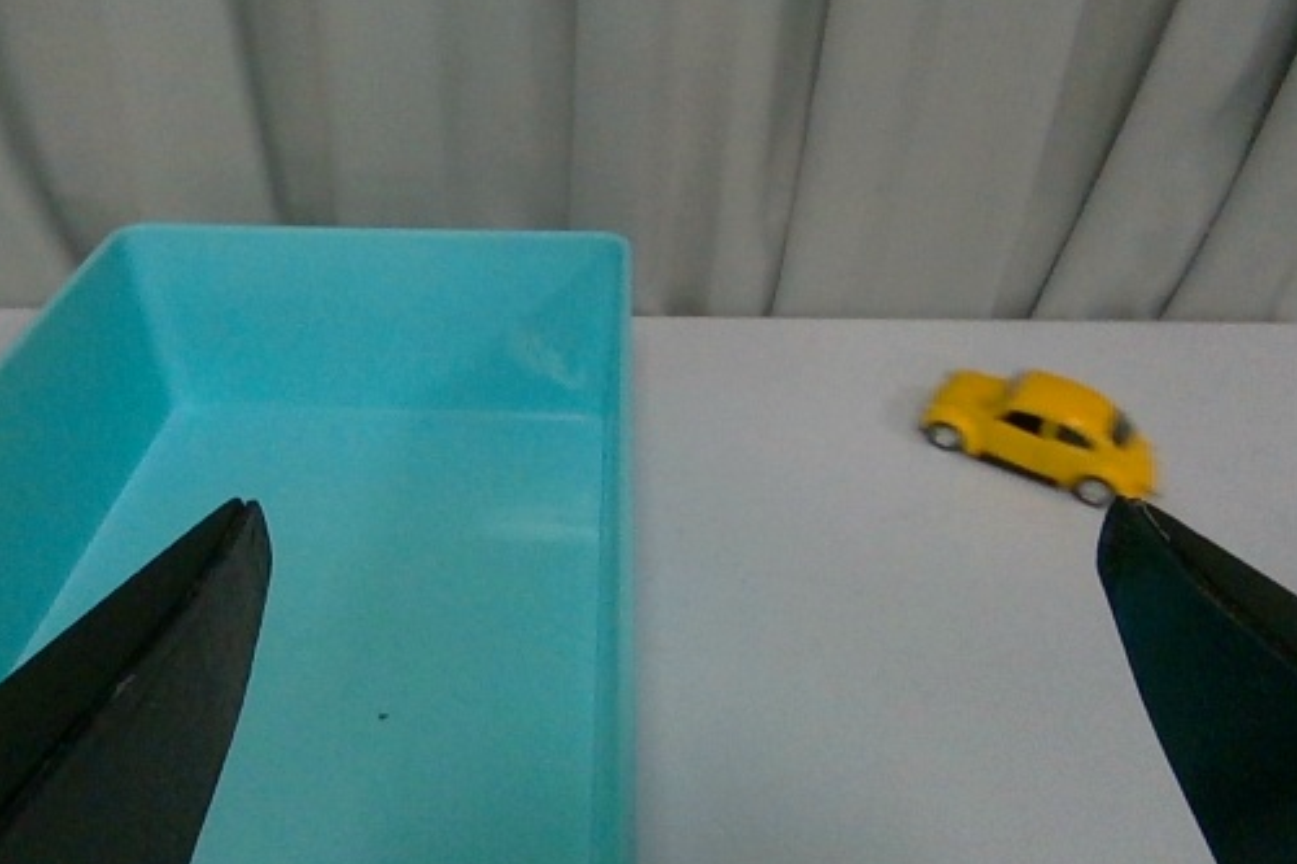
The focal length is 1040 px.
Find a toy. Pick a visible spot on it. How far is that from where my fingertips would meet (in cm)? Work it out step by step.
Where the fingertips would meet: pixel (665, 508), depth ≈ 10.2 cm
Toy: pixel (1038, 432), depth ≈ 48.0 cm
Ahead = object depth - fingertip depth = 48.0 - 10.2 = 37.8 cm
Right of the fingertips ≈ 20.7 cm
Down from the fingertips ≈ 4.5 cm
Straight-line distance = sqrt(ahead^2 + right^2 + down^2) = sqrt(37.8^2 + 20.7^2 + 4.5^2) = 43.3 cm
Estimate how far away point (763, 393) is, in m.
0.547
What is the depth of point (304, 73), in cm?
53.3
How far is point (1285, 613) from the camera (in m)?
0.081
